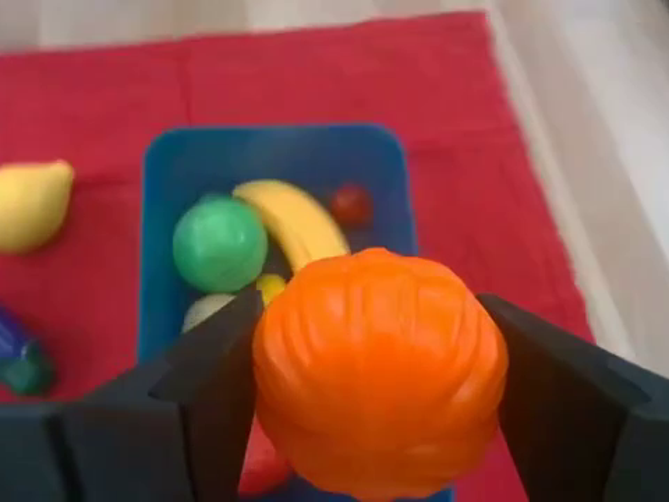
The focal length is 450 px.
Question: Depth of the point at (247, 274) from the viewer, in cm?
Answer: approx. 22.8 centimeters

Question: Camera distance of the point at (370, 191), in cm?
Answer: approx. 26.0 centimeters

Question: Find the depth of the point at (403, 244). Use cm.
Answer: approx. 22.6 centimeters

Question: I'd like the distance from the camera to the point at (501, 336). Use cm.
Answer: approx. 8.9 centimeters

Question: quick check: the point at (38, 300) or the point at (523, 96) closer to cam?
Answer: the point at (38, 300)

Question: Where along the depth axis is the point at (457, 201), counting from the camera, in cm?
Answer: approx. 29.6 centimeters

